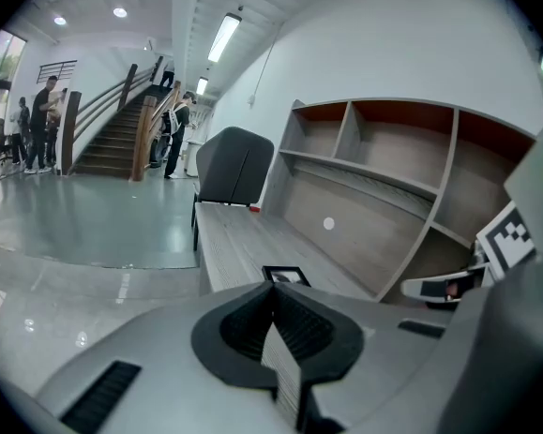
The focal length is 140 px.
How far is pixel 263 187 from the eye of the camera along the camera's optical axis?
957 millimetres

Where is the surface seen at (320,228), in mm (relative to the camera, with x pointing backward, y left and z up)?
(-587, -208, -49)

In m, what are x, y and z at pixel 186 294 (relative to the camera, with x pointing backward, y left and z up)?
(-0.841, 0.598, -0.555)

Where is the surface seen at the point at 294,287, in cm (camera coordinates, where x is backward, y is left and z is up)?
(-9.8, -1.7, -5.2)

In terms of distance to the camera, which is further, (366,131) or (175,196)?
(175,196)

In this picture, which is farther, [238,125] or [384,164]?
[238,125]

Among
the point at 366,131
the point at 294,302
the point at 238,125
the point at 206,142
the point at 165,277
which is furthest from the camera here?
the point at 238,125

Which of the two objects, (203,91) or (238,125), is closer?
(238,125)

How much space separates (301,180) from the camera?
0.68 metres

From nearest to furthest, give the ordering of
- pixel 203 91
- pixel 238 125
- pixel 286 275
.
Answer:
pixel 286 275
pixel 238 125
pixel 203 91

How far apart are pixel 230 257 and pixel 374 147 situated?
58.6cm

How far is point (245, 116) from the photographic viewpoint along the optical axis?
139.0 cm

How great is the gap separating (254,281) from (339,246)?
35.9 cm

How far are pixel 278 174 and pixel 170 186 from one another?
2.08 metres

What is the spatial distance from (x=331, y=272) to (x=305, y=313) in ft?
1.40

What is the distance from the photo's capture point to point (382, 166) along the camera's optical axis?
38.5cm

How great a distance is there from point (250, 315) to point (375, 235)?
0.48 m

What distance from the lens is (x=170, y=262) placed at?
0.74m

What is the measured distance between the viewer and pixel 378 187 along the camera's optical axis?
1.266ft

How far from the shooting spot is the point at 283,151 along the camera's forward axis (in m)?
0.60

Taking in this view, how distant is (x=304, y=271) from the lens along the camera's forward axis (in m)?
0.41

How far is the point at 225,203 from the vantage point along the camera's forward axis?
81.3 cm

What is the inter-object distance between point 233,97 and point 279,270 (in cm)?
278.3
